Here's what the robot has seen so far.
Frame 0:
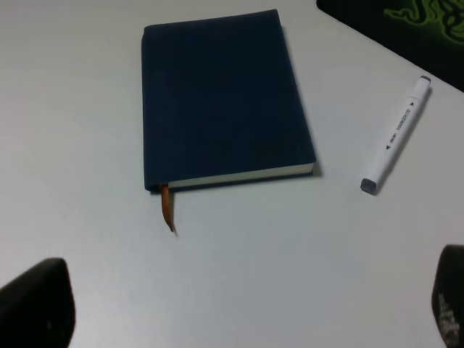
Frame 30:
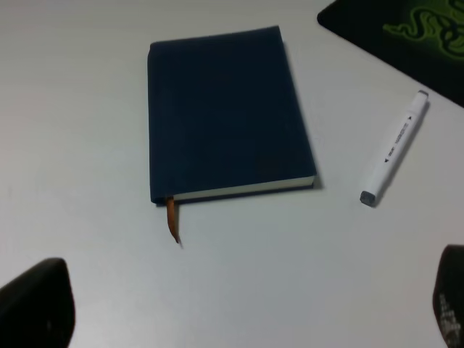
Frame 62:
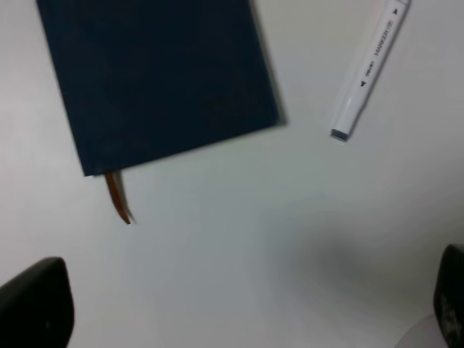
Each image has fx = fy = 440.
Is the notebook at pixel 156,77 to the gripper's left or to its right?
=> Left
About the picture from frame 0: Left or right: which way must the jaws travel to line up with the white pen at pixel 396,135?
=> Right
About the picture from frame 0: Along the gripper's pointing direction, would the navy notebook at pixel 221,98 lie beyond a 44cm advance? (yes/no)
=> No
